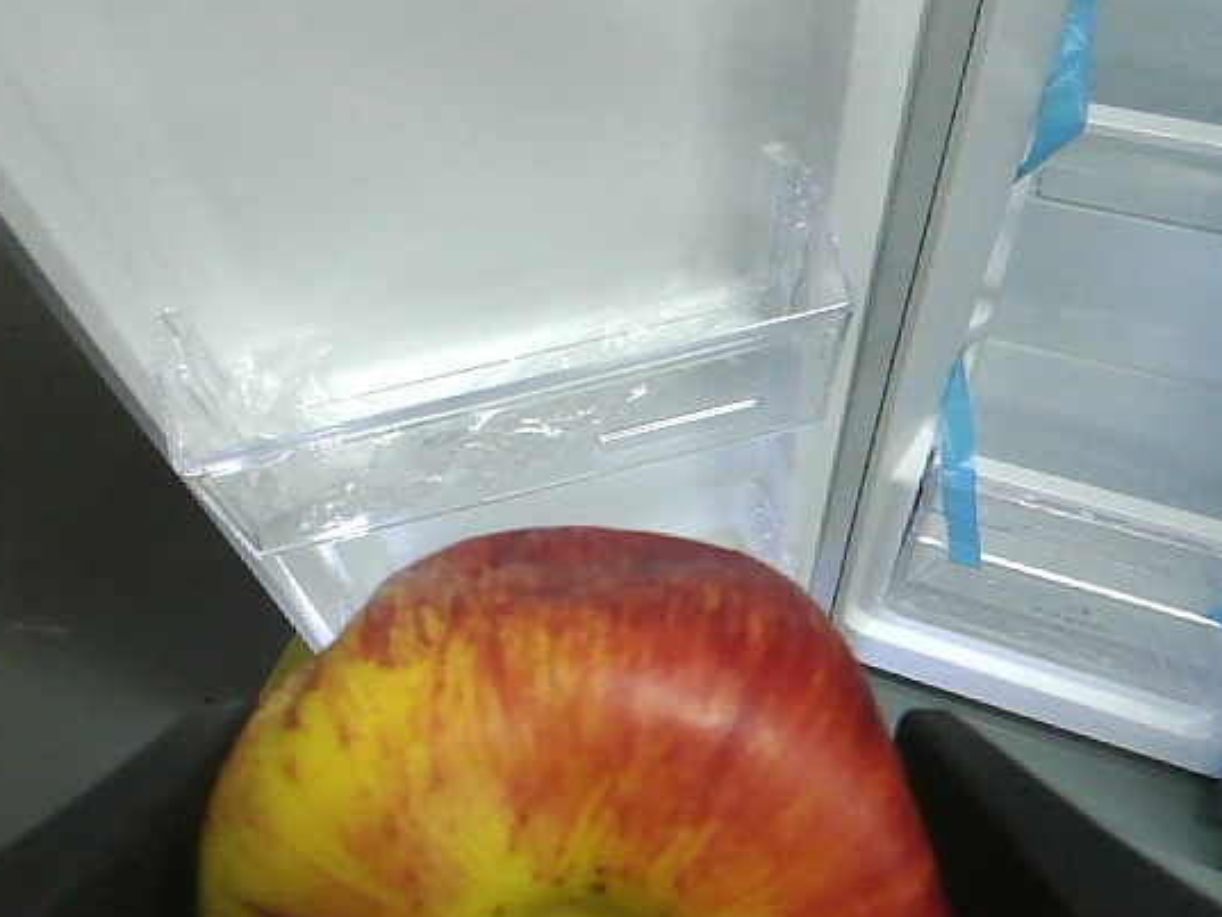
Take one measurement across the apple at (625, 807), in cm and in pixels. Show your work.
True size ≈ 6.2 cm
Edge pixels: (210, 807), (915, 807)
Size in pixels = 915 − 210 = 705 px
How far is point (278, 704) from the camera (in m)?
0.10
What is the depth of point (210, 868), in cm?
9.7
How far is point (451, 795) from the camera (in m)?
0.09
